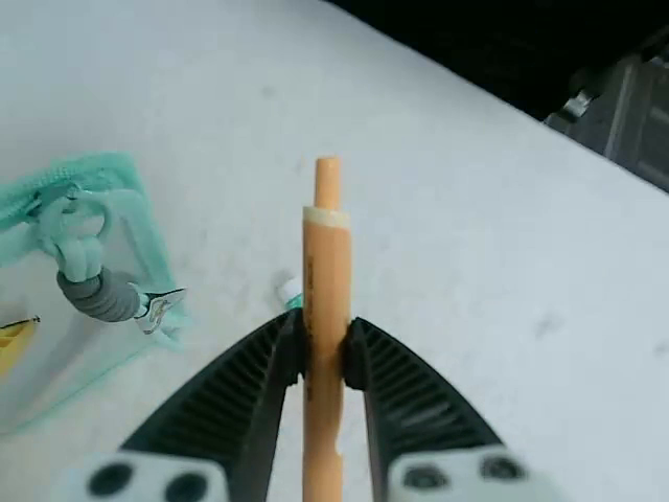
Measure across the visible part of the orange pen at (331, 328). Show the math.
Real span ≈ 1.2 cm
Edge pixels: (306, 328), (347, 328)
Span in pixels = 347 − 306 = 41 px
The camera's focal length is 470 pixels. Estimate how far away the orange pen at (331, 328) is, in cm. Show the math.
Depth = focal length × real span ÷ span in pixels = 470 × 1.2 ÷ 41 = 13.8 cm
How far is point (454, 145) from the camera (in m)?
0.489
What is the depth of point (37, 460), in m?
0.319
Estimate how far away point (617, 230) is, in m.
0.528
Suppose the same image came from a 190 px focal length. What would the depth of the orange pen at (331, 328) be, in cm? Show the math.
Depth = focal length × real span ÷ span in pixels = 190 × 1.2 ÷ 41 = 5.6 cm
